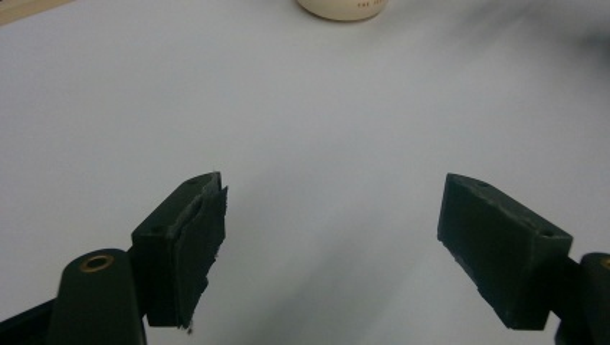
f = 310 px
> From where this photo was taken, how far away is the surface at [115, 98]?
24.1 centimeters
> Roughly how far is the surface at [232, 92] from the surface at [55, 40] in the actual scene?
17.1 centimeters
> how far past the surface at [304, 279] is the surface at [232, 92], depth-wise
7.6 centimeters
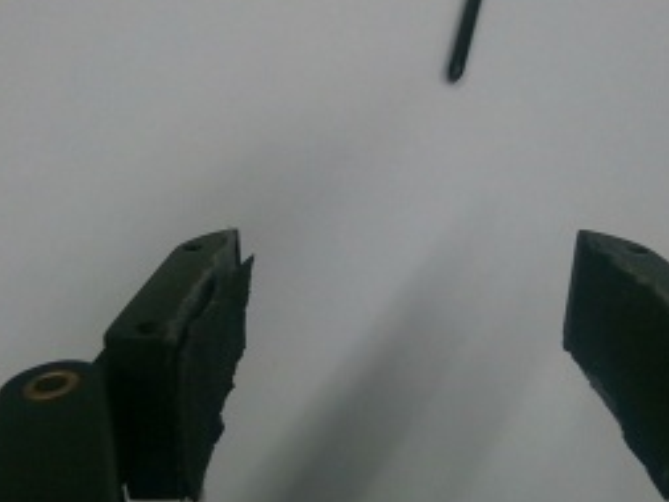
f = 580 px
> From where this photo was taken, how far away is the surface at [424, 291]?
16.8 centimeters
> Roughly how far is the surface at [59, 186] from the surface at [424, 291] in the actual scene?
11.6 centimeters
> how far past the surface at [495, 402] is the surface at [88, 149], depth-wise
2.9 centimeters
